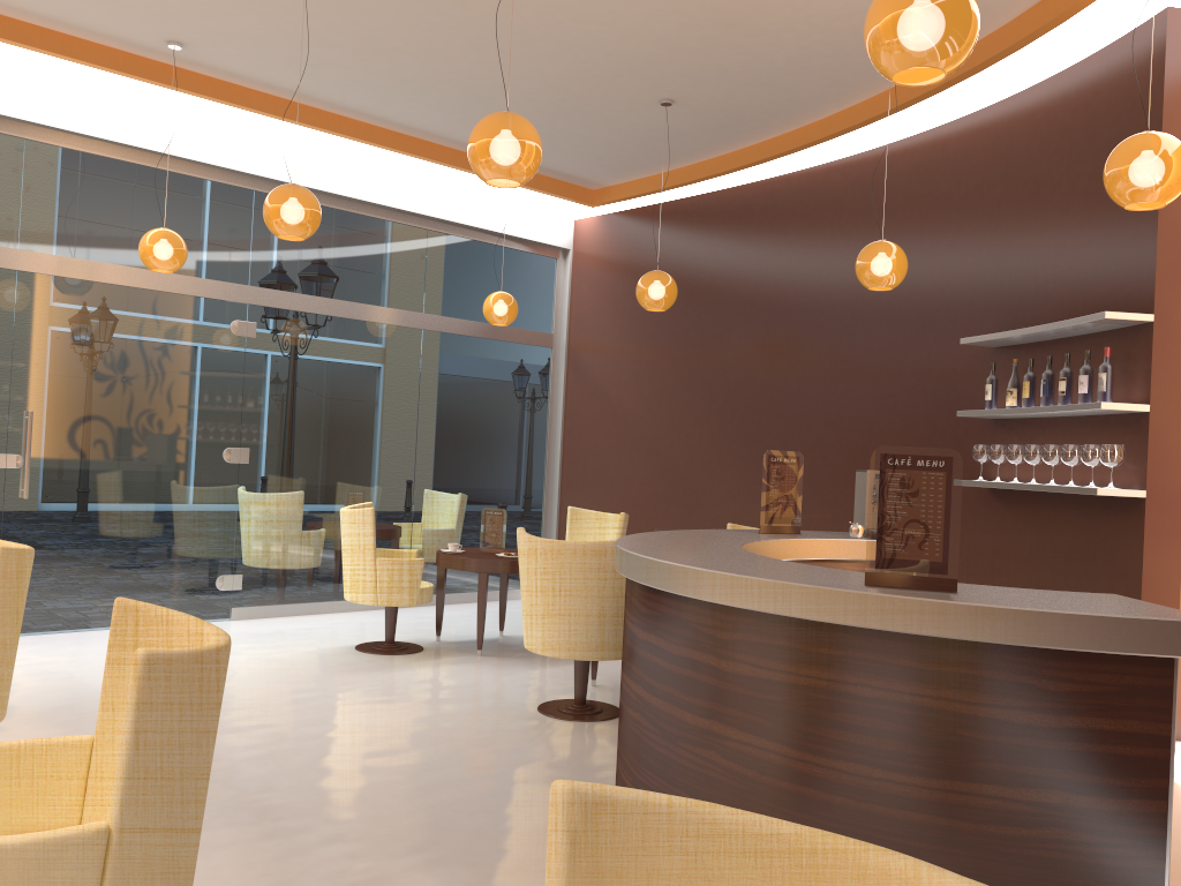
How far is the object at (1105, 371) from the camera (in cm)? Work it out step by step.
Edges: (1105, 347), (1104, 402)
Actual size: about 28.1 cm
Size in the image = sqrt((1105 - 1104)^2 + (402 - 347)^2) = 55 px
Focal length: about 1020 px
Depth = focal length * actual size / size in the image = 1020 * 28.1 / 55 = 521.1 cm
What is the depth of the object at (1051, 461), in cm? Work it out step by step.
Edges: (1050, 443), (1050, 484)
Actual size: about 22.5 cm
Size in the image = 484 - 443 = 41 px
Depth = focal length * actual size / size in the image = 1020 * 22.5 / 41 = 559.8 cm
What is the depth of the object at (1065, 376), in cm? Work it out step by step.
Edges: (1067, 352), (1066, 405)
Actual size: about 28.3 cm
Size in the image = sqrt((1067 - 1066)^2 + (405 - 352)^2) = 53 px
Depth = focal length * actual size / size in the image = 1020 * 28.3 / 53 = 544.6 cm
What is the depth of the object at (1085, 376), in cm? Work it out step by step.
Edges: (1086, 349), (1084, 403)
Actual size: about 28.0 cm
Size in the image = sqrt((1086 - 1084)^2 + (403 - 349)^2) = 54 px
Depth = focal length * actual size / size in the image = 1020 * 28.0 / 54 = 528.9 cm
